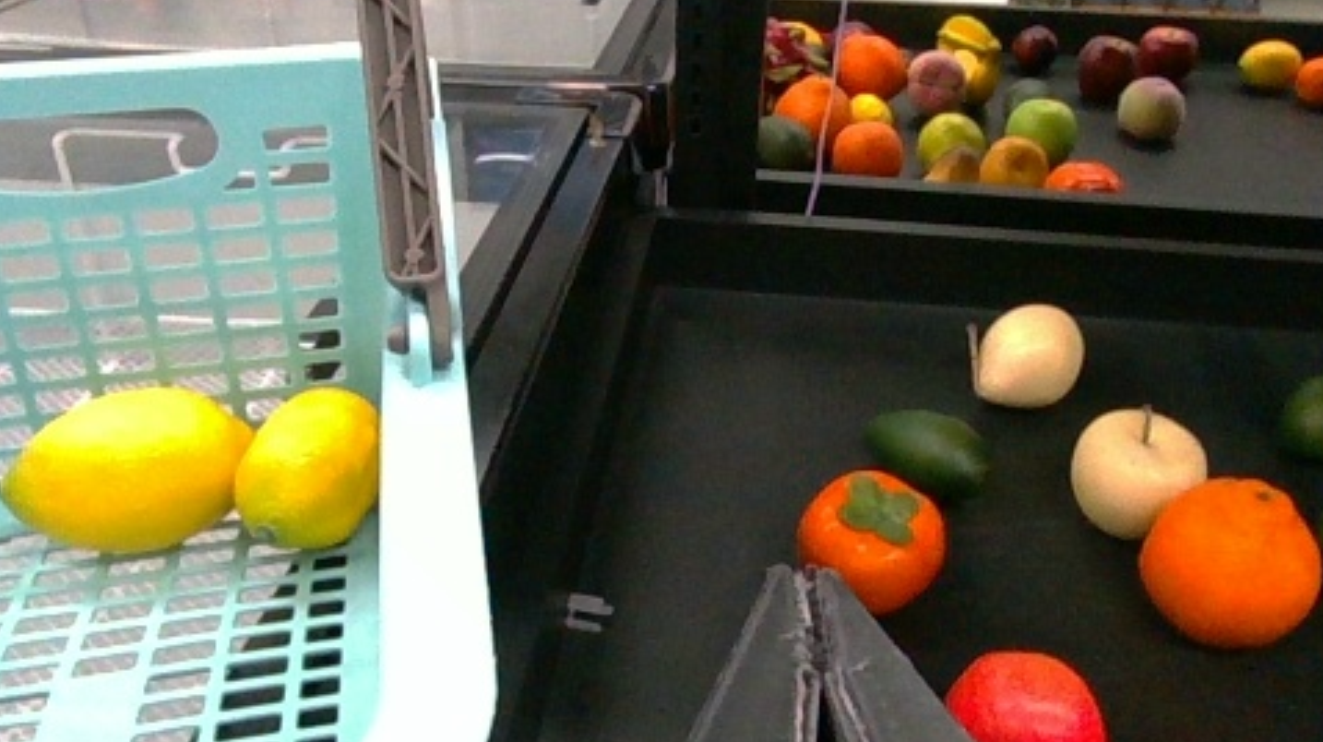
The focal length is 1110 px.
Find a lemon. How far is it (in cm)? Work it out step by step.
Position in the image: (125, 472)
Opposite edges: (98, 548), (147, 389)
Apparent size = sqrt((147 - 98)**2 + (548 - 389)**2) = 166 px
Actual size ~ 6.4 cm
Distance = focal length * actual size / apparent size = 1110 * 6.4 / 166 = 42.8 cm
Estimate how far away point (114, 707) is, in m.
0.383
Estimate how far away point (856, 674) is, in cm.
8.3
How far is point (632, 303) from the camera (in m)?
0.858
